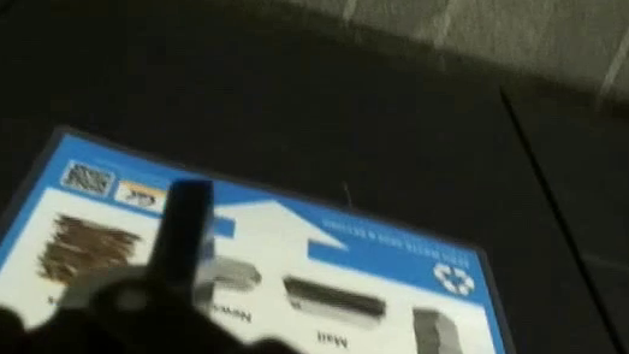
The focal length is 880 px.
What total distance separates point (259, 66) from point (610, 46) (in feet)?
1.403

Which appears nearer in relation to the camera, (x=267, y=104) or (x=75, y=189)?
(x=75, y=189)

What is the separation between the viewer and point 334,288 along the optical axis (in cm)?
50.7

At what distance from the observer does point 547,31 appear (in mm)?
953

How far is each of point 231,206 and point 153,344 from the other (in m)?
0.440

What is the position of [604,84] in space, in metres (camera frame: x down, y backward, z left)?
(-0.103, -0.981, -0.320)

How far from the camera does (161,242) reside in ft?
0.442

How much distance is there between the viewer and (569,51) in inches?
37.92

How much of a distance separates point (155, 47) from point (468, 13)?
378 millimetres

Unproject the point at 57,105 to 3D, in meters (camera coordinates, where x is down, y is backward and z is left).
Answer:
(-0.048, -0.588, 0.174)

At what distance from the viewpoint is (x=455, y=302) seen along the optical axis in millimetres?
533

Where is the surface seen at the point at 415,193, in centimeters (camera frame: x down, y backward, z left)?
(1.1, -63.9, -7.2)

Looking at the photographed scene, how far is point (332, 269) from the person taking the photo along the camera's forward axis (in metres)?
0.523

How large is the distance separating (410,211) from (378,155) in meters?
0.072

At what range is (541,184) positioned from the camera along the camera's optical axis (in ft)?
2.356

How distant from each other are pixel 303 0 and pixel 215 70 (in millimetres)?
257

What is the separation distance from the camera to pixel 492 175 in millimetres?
704

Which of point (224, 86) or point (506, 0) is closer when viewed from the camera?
point (224, 86)

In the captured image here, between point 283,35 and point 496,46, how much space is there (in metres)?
0.263

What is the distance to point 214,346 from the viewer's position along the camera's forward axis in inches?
4.06

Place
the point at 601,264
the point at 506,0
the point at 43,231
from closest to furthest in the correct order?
the point at 43,231, the point at 601,264, the point at 506,0

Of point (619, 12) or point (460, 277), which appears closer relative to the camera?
point (460, 277)

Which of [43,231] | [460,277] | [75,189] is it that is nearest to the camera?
[43,231]
